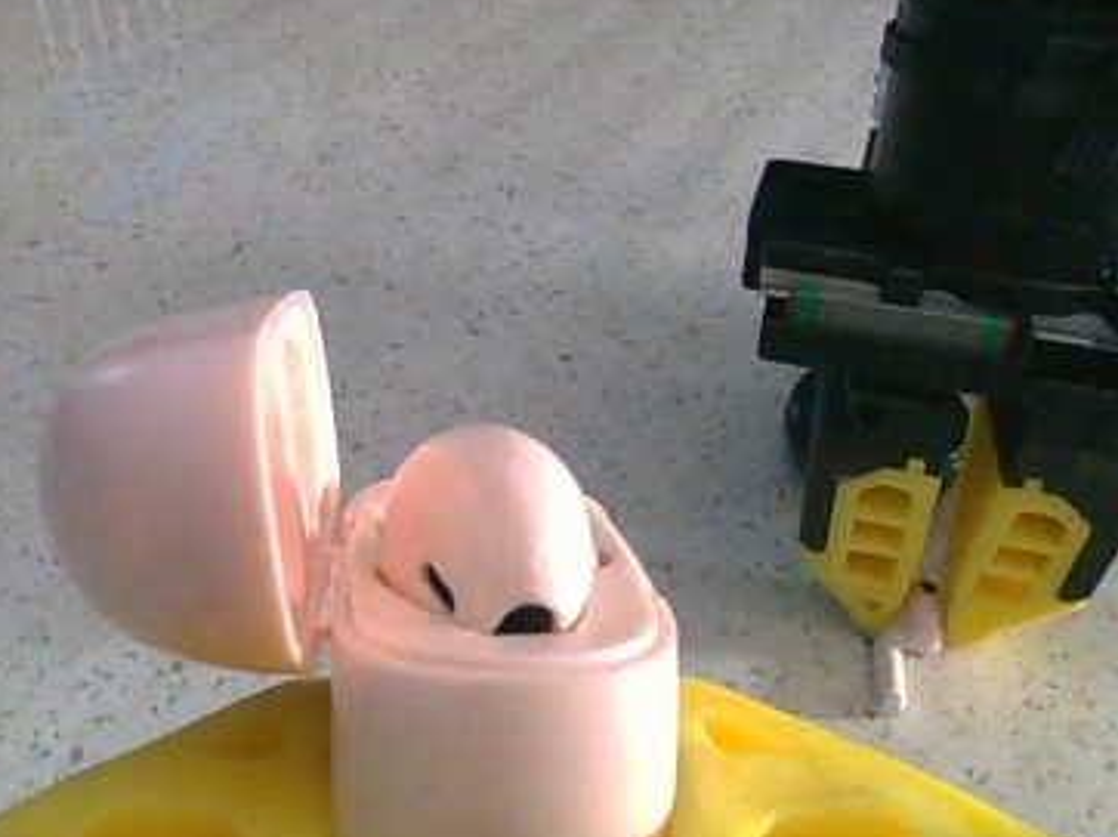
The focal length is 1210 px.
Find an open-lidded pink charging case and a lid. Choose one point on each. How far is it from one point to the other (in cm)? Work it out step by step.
Open-lidded pink charging case: at (501, 764), depth: about 6.1 cm
Lid: at (186, 455), depth: about 6.3 cm
Difference in the image plane: about 2.2 cm
Depth difference = 6.3 - 6.1 = 0.2 cm
Straight-line distance = sqrt(difference in the image plane^2 + depth difference^2) = sqrt(2.2^2 + 0.2^2) = 2.2 cm
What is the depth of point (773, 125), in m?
0.49
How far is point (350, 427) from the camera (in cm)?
34.4
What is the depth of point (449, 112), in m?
0.51
